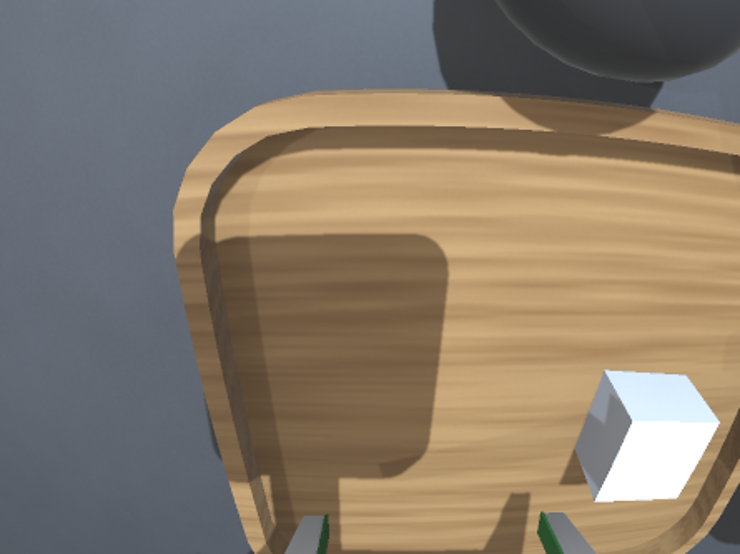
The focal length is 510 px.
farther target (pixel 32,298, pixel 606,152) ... pixel 32,298
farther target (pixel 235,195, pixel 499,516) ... pixel 499,516
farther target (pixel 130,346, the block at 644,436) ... pixel 130,346
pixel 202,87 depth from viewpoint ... 8 cm
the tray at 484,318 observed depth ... 10 cm
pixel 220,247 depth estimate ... 9 cm
